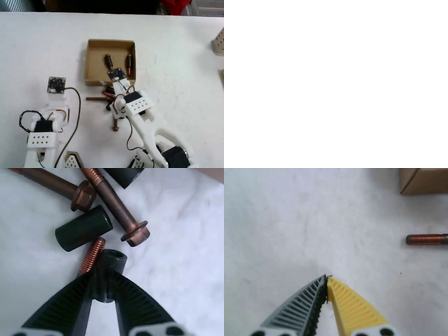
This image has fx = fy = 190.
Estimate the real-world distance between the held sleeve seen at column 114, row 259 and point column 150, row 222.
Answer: About 37 mm.
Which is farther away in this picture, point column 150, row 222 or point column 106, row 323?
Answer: Point column 106, row 323.
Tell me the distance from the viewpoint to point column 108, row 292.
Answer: About 112 mm.
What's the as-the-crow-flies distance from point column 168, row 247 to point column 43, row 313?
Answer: About 92 mm.
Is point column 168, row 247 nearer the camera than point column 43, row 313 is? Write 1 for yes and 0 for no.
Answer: 0
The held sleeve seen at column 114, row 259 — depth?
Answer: About 121 mm.
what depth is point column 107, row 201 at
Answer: About 116 mm.
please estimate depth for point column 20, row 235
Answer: About 138 mm.
